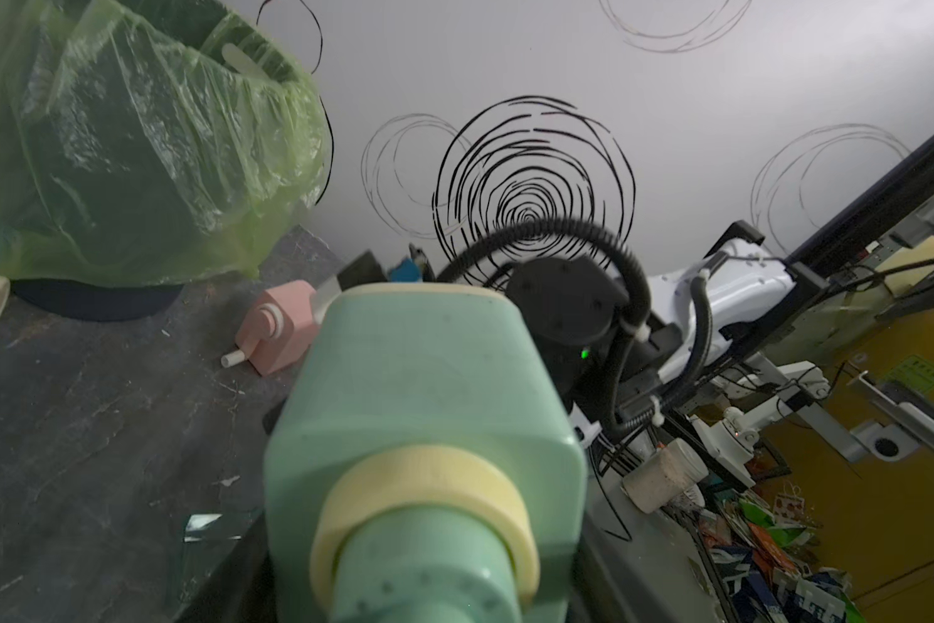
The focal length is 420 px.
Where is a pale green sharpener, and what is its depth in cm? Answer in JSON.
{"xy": [424, 366], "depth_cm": 8.3}
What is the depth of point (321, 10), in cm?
66.1
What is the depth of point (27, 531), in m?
0.251
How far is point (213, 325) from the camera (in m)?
0.446
